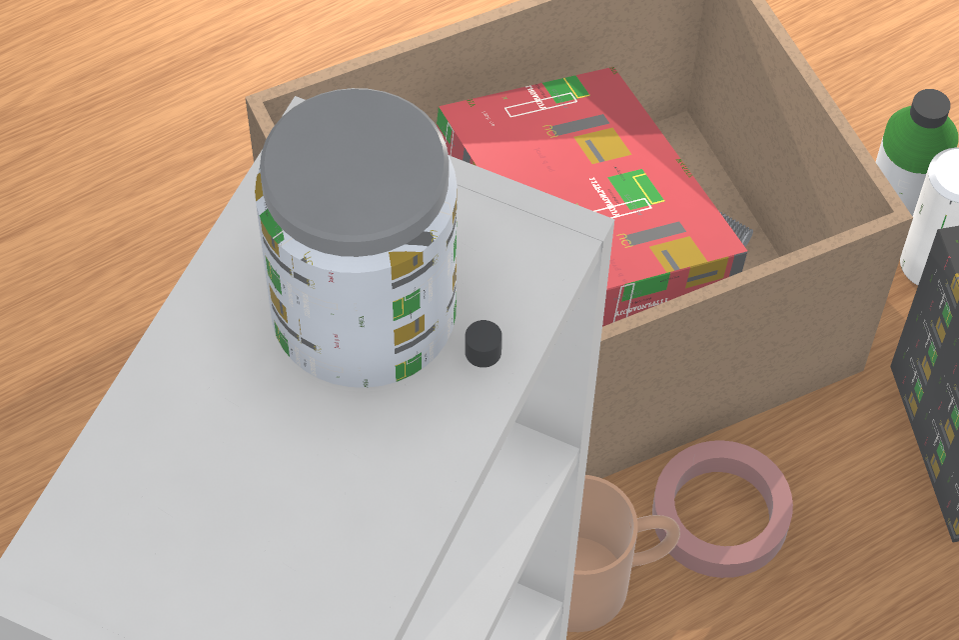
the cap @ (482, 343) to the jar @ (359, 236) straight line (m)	0.12
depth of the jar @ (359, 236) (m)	0.89
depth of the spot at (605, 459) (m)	1.67
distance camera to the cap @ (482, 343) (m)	0.99
